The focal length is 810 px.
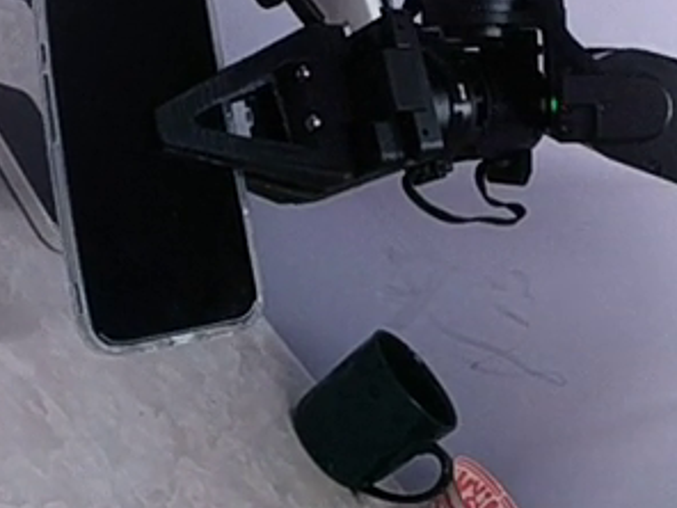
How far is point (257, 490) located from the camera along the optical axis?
0.465m

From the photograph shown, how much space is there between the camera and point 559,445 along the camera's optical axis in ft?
2.249

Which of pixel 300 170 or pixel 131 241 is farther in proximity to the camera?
pixel 300 170

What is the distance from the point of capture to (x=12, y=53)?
0.619m

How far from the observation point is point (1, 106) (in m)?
0.507

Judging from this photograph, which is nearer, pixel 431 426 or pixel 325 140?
pixel 325 140

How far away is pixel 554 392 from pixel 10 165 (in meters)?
0.480

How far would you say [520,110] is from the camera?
1.252 ft

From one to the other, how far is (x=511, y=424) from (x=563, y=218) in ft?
0.616

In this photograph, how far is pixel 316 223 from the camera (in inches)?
28.93

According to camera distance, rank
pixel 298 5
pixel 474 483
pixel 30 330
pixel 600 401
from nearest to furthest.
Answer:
pixel 298 5 → pixel 30 330 → pixel 474 483 → pixel 600 401

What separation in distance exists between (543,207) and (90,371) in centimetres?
41.8

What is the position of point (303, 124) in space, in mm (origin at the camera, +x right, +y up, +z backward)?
(-14, 51, -319)

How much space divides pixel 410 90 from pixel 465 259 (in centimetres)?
40.6

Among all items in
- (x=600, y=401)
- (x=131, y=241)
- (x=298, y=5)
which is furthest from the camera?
(x=600, y=401)

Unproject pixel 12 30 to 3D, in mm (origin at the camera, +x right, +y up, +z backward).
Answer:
(-283, 197, -650)

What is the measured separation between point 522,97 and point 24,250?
286mm

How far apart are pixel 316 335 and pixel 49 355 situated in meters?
0.364

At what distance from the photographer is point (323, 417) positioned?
21.87 inches

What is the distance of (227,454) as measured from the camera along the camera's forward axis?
0.468m

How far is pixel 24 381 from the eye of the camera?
366mm

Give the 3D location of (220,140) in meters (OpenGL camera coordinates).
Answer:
(-0.044, 0.043, -0.302)

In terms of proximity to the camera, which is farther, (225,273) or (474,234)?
(474,234)
